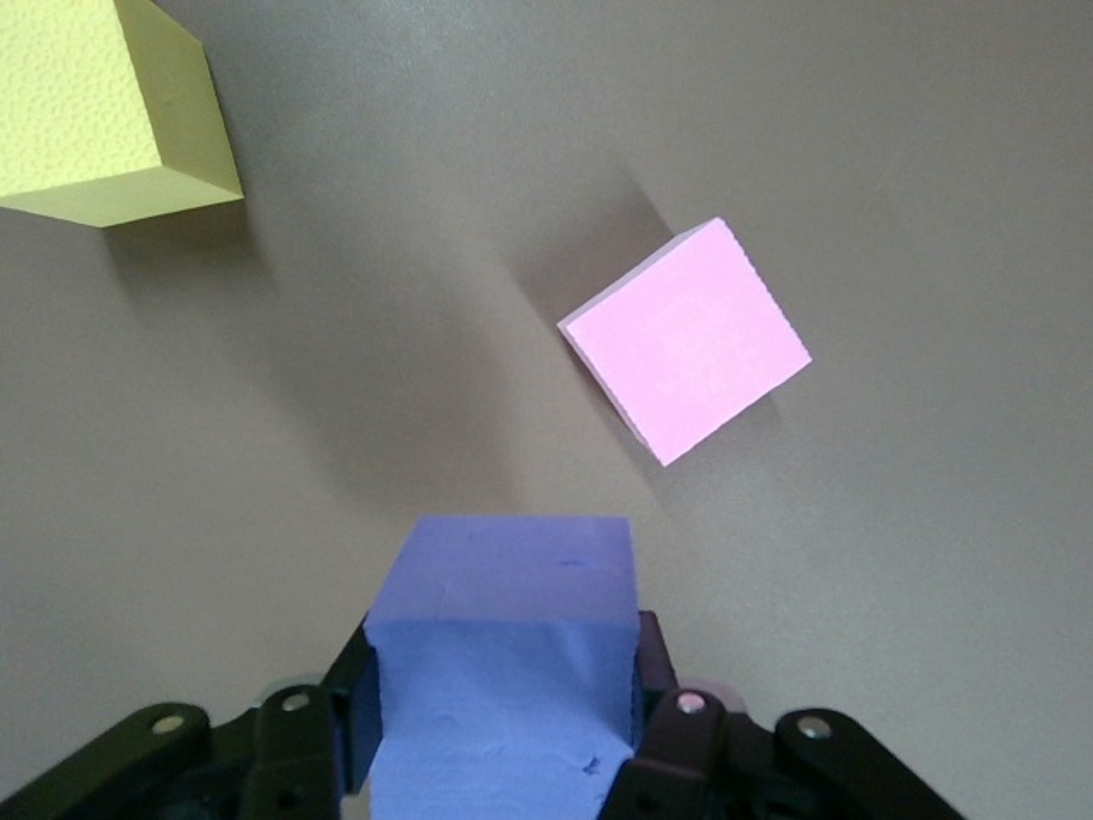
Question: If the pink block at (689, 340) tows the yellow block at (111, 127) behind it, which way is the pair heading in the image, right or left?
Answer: right

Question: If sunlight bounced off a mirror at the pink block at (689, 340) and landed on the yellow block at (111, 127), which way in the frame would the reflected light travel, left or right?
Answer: left

